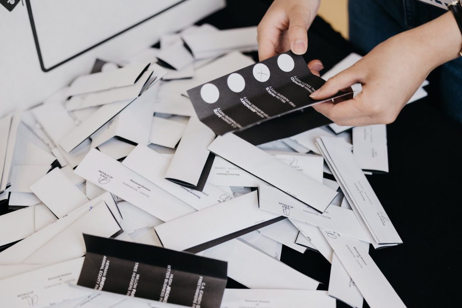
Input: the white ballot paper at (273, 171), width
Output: Approximately 2.9 cm.
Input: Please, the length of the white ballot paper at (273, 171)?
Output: About 15.5 cm.
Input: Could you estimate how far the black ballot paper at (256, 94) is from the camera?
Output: 61.4 cm from the camera.
